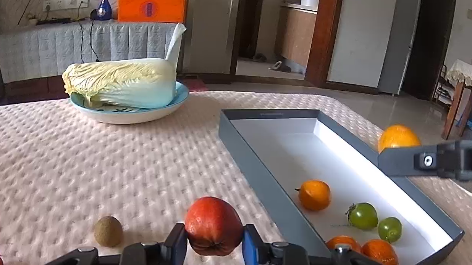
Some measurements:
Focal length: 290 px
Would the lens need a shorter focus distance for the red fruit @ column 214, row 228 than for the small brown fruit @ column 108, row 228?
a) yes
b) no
a)
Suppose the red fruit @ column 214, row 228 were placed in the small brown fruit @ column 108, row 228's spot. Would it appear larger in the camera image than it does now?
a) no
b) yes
a)
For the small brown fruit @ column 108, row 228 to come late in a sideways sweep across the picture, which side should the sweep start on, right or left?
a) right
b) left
a)
